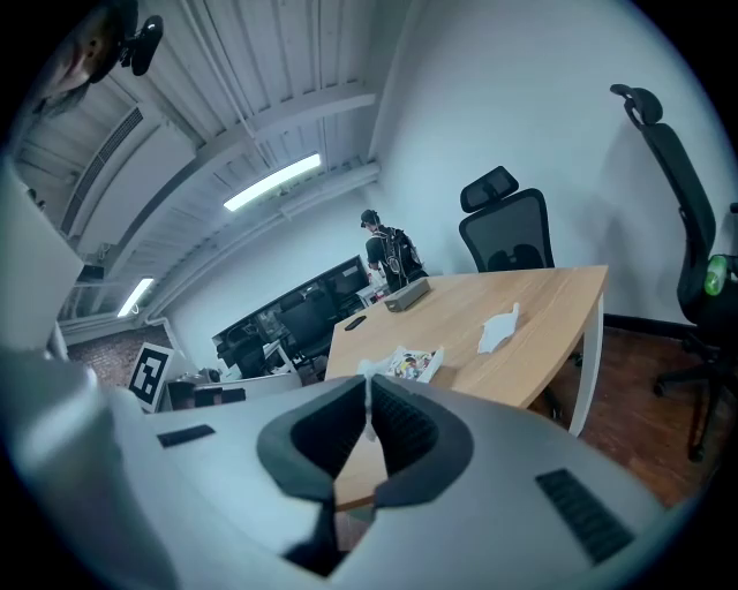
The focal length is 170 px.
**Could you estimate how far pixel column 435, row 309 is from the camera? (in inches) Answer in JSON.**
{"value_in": 25.4}

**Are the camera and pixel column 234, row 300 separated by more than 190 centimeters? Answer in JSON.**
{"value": true}

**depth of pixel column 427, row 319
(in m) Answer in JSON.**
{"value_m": 0.600}

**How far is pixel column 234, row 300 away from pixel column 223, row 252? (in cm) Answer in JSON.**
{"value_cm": 100.6}

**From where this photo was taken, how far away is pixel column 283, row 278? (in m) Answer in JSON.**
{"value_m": 3.090}

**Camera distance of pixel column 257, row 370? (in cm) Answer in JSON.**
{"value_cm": 139.2}

